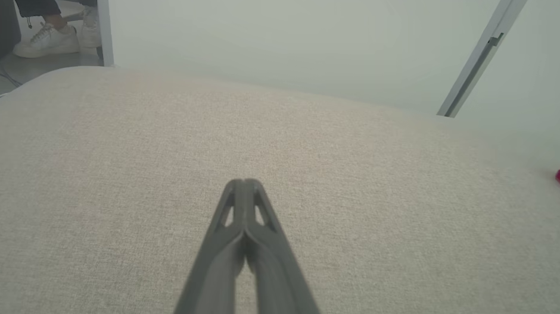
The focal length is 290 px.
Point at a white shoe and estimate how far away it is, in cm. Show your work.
Pixel: (52, 41)
Edge pixels: (43, 25), (47, 55)
Span in pixels = sqrt((47 - 43)**2 + (55 - 25)**2) = 30 px
Actual span ~ 14.7 cm
Depth = focal length * actual span / span in pixels = 290 * 14.7 / 30 = 142.1 cm
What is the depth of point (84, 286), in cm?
19.7
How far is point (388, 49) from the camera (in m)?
0.77
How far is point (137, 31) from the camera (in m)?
0.79
